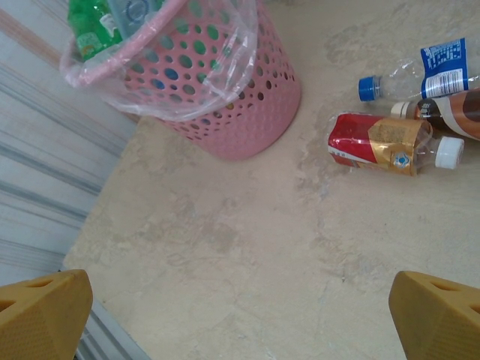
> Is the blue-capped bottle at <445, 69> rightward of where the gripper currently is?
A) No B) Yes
B) Yes
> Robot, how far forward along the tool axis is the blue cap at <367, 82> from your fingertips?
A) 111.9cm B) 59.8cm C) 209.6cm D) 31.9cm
D) 31.9cm
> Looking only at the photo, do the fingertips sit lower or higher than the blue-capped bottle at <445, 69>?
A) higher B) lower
B) lower
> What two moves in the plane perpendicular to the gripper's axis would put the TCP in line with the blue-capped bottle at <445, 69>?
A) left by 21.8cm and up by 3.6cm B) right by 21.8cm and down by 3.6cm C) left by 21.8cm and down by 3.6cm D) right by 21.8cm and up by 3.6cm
D) right by 21.8cm and up by 3.6cm
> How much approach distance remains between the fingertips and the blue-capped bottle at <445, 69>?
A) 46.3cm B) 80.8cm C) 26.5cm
C) 26.5cm
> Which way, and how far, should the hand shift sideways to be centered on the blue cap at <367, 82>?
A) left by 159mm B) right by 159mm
B) right by 159mm
